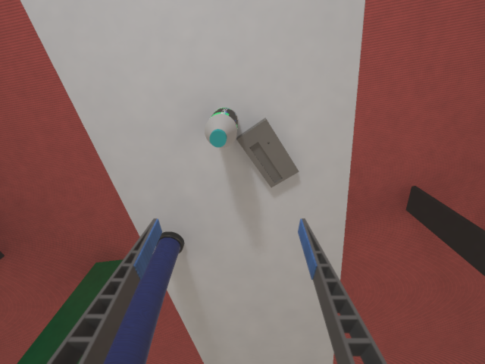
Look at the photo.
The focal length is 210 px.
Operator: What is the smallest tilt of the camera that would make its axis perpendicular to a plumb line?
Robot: 62°
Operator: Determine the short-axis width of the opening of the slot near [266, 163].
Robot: 26 mm
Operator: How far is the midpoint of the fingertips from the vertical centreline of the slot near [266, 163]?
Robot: 136 mm
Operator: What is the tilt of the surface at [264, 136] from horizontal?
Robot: 0°
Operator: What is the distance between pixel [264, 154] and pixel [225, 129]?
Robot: 183 mm
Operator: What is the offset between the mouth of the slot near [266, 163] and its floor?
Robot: 8 mm
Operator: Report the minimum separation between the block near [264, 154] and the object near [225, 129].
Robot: 18 mm
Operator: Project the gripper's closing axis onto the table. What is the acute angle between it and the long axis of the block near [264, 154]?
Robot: 56°
